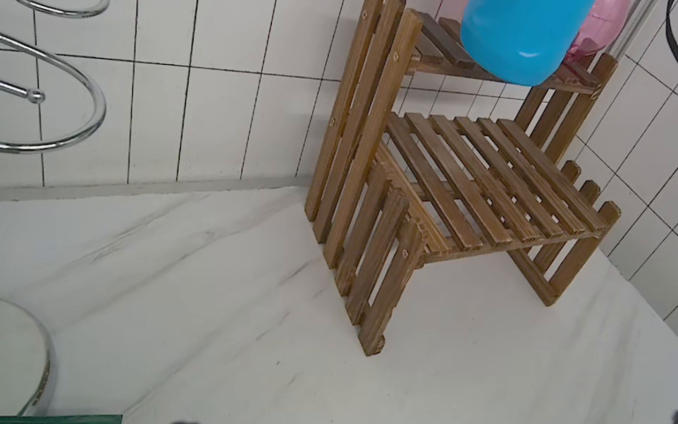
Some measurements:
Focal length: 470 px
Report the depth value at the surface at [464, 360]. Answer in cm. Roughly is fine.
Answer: approx. 52 cm
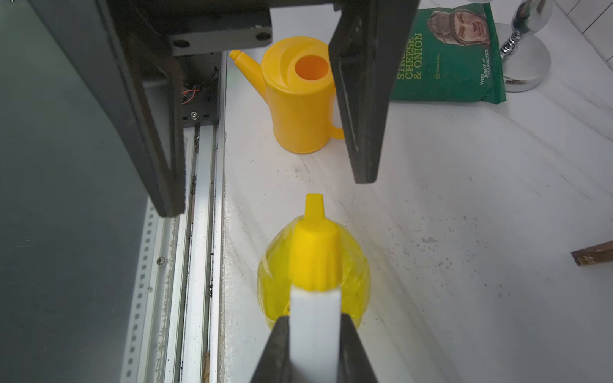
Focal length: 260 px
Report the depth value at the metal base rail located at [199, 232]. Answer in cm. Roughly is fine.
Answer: approx. 36 cm
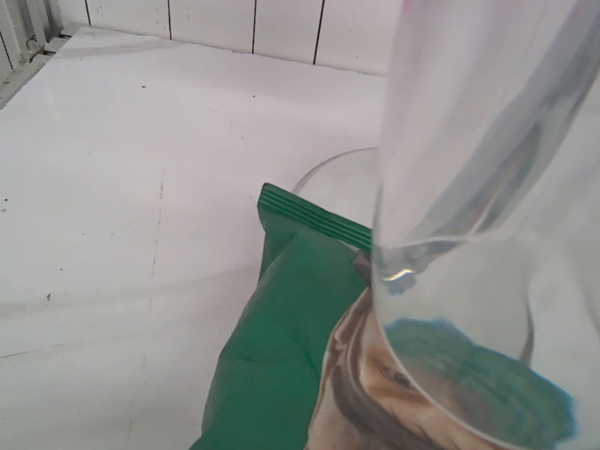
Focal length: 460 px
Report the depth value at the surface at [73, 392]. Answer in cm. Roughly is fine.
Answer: approx. 18 cm
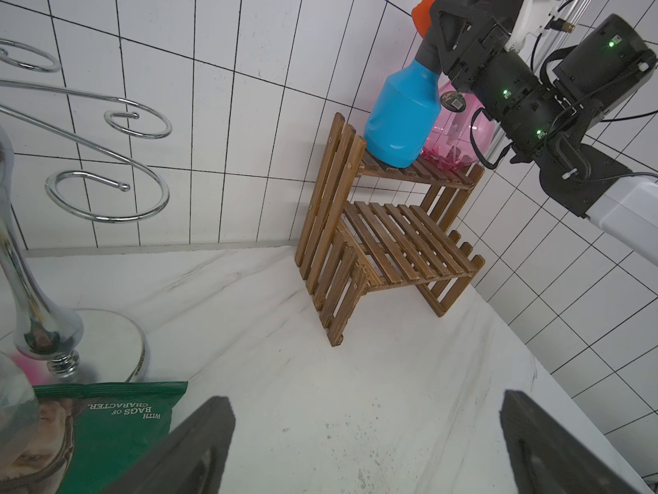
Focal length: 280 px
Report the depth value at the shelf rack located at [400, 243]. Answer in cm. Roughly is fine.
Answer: approx. 49 cm
